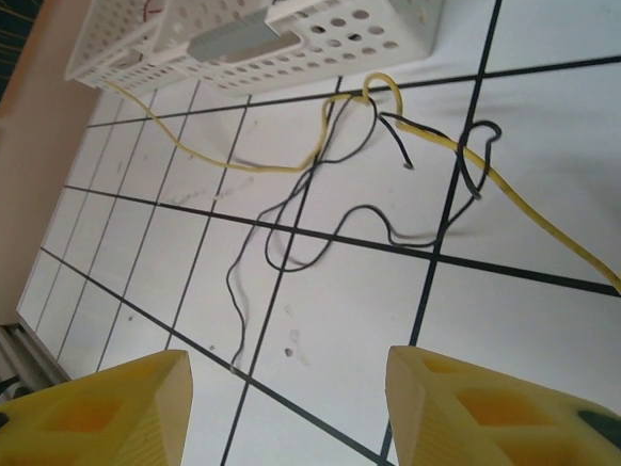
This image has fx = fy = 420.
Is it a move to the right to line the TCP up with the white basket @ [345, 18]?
yes

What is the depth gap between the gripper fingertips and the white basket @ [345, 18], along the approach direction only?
about 18.0 cm

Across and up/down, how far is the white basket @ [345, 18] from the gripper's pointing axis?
right 3.2 cm, up 6.6 cm

